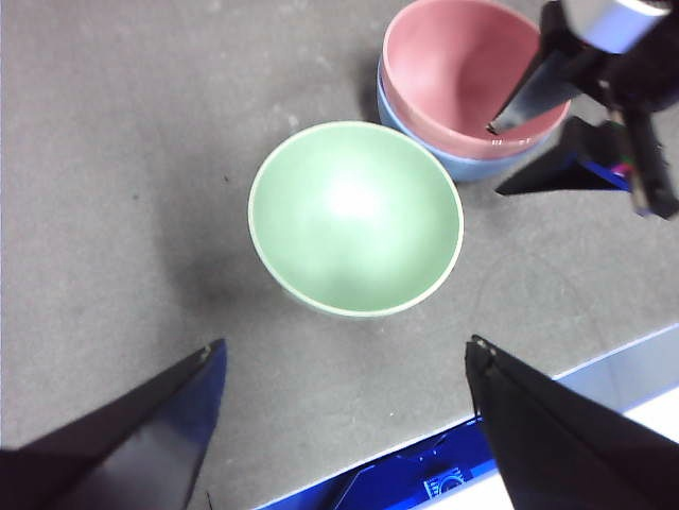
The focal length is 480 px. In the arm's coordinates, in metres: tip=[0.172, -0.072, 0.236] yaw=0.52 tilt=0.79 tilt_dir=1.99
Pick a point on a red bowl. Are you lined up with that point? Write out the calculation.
Red bowl: pixel (452, 65)
Where the gripper would land if it went straight down: (316, 428)
Gap right in the picture ≈ 0.116 m
Gap up in the picture ≈ 0.305 m
Picture right, in the arm's axes = (cos(yaw), sin(yaw)) = (cos(0.52), sin(0.52)) = (0.868, 0.497)
Picture up, in the arm's axes = (-sin(yaw), cos(yaw)) = (-0.497, 0.868)
Move = gap right · picture right + gap up · picture up = 0.116 · (0.868, 0.497) + 0.305 · (-0.497, 0.868) = (-0.051, 0.322) m
Target = tip + move = (0.172, -0.072) + (-0.051, 0.322) = (0.121, 0.250) m
Length of the move = √((-0.051)² + 0.322²) = 0.326 m
Lined up (within 0.02 m)? 0.326 ≥ 0.02, so no
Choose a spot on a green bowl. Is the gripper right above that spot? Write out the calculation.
Green bowl: pixel (357, 217)
Where the gripper would land if it went straight down: (316, 428)
Gap right in the picture ≈ 0.030 m
Gap up in the picture ≈ 0.163 m
Picture right, in the arm's axes = (cos(yaw), sin(yaw)) = (cos(0.52), sin(0.52)) = (0.868, 0.497)
Picture up, in the arm's axes = (-sin(yaw), cos(yaw)) = (-0.497, 0.868)
Move = gap right · picture right + gap up · picture up = 0.030 · (0.868, 0.497) + 0.163 · (-0.497, 0.868) = (-0.055, 0.156) m
Target = tip + move = (0.172, -0.072) + (-0.055, 0.156) = (0.117, 0.084) m
Length of the move = √((-0.055)² + 0.156²) = 0.165 m
Lined up (within 0.02 m)? 0.165 ≥ 0.02, so no
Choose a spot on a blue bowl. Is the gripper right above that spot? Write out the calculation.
Blue bowl: pixel (456, 163)
Where the gripper would land if it went straight down: (316, 428)
Gap right in the picture ≈ 0.099 m
Gap up in the picture ≈ 0.182 m
Picture right, in the arm's axes = (cos(yaw), sin(yaw)) = (cos(0.52), sin(0.52)) = (0.868, 0.497)
Picture up, in the arm's axes = (-sin(yaw), cos(yaw)) = (-0.497, 0.868)
Move = gap right · picture right + gap up · picture up = 0.099 · (0.868, 0.497) + 0.182 · (-0.497, 0.868) = (-0.005, 0.207) m
Target = tip + move = (0.172, -0.072) + (-0.005, 0.207) = (0.167, 0.135) m
Length of the move = √((-0.005)² + 0.207²) = 0.207 m
Lined up (within 0.02 m)? 0.207 ≥ 0.02, so no
